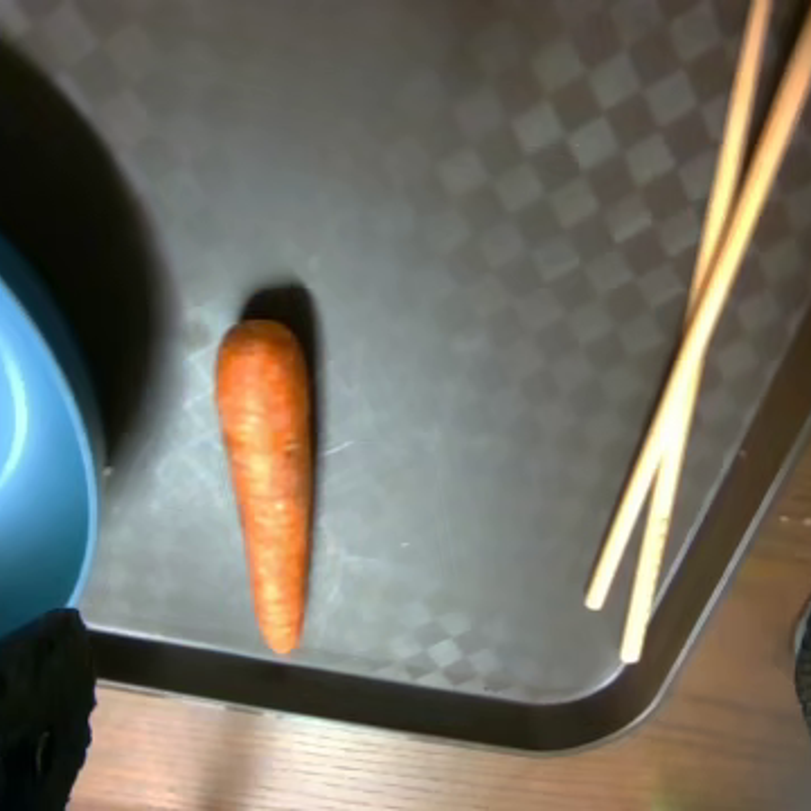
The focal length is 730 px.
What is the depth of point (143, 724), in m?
0.32
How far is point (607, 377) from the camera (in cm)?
24.8
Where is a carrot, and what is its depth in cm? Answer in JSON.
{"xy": [262, 381], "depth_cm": 21.8}
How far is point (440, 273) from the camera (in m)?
0.23
